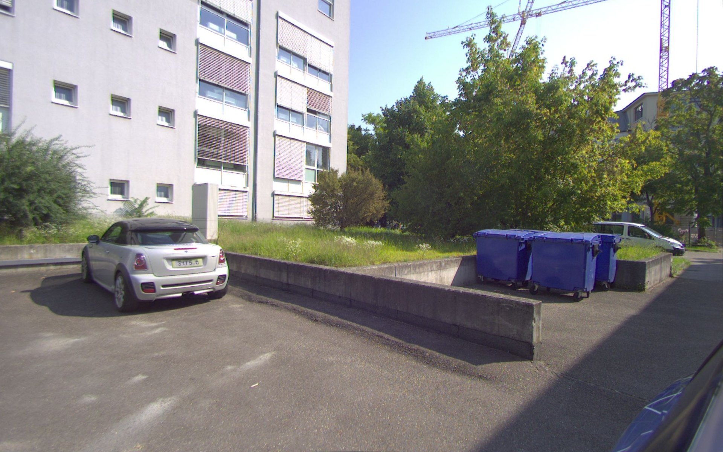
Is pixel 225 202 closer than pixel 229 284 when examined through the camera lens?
No

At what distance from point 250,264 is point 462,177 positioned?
8.78m

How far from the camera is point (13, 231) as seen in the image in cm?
828

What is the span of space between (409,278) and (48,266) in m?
7.93

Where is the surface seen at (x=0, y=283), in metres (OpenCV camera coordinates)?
(-6.65, 1.11, 6.99)

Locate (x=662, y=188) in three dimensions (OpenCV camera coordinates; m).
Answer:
(27.92, -2.95, 34.16)

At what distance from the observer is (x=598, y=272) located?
305 inches

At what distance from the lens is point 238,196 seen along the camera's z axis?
59.6 feet

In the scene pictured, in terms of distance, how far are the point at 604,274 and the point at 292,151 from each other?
1605 centimetres

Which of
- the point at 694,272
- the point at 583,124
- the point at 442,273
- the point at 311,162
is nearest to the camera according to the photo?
the point at 442,273

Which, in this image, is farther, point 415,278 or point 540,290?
point 540,290

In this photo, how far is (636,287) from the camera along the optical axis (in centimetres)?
902

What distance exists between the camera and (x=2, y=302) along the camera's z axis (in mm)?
5992

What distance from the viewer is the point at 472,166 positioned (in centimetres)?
1344

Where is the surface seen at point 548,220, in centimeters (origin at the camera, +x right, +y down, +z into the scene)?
(680, -5, 1326)

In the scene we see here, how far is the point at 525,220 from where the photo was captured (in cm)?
1373

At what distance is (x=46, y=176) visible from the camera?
29.1ft

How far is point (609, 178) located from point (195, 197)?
13.7 m

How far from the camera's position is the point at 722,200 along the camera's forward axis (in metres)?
29.4

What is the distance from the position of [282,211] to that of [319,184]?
3059 mm

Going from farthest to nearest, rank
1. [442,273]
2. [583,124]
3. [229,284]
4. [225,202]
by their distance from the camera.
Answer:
[225,202] > [583,124] > [442,273] > [229,284]

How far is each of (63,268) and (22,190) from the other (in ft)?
6.20

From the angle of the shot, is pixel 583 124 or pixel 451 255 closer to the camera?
pixel 451 255
